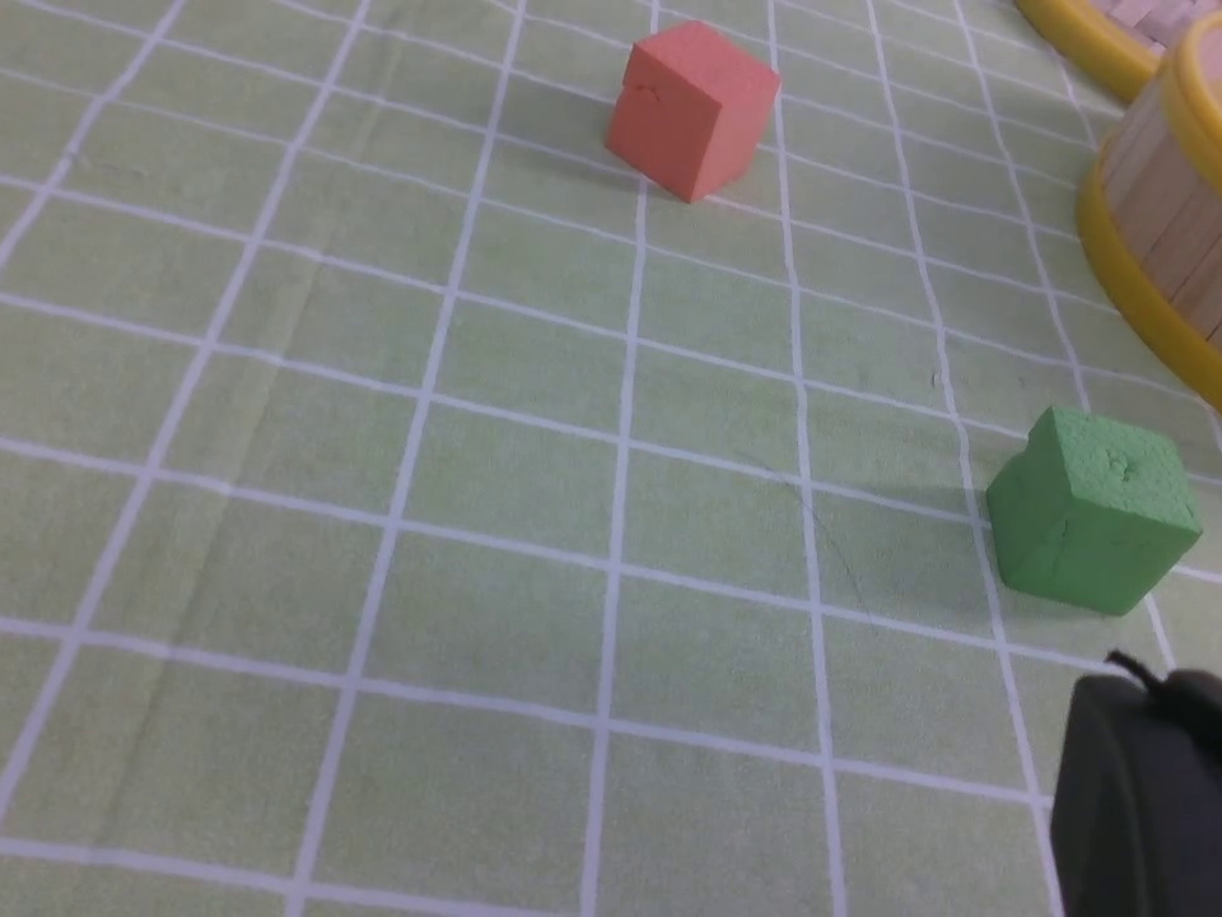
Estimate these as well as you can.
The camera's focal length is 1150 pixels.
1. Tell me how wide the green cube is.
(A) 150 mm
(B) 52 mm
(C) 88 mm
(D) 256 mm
(B)
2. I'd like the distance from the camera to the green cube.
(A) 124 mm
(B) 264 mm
(B)
